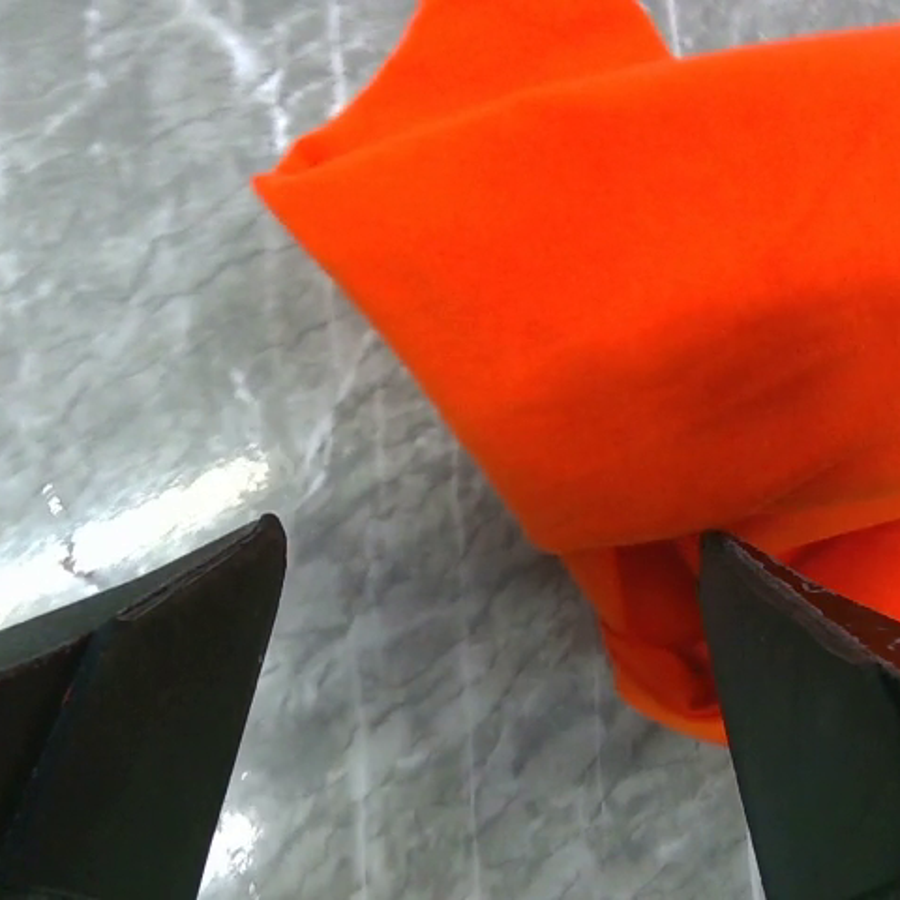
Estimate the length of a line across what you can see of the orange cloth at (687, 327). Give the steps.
Real span ≈ 14.5 cm
Edges: (687, 60), (687, 732)
Span in the image = 732 - 60 = 672 px
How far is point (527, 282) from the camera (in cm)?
15.0
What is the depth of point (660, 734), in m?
0.202
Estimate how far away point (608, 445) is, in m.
0.150
